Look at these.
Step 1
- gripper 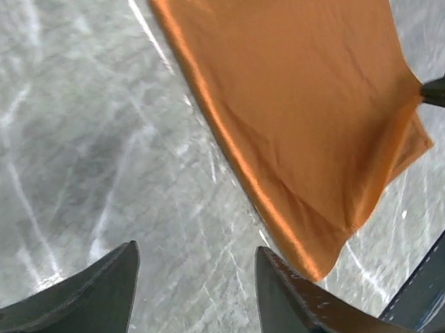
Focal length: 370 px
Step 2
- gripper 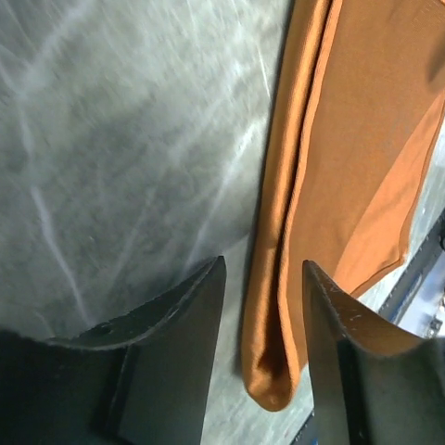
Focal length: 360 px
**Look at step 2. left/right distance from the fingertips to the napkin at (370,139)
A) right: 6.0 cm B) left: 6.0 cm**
A)

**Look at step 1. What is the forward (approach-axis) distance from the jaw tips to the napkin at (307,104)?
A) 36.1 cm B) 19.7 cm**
B)

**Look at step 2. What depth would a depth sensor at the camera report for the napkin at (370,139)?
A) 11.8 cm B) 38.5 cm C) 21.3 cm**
C)

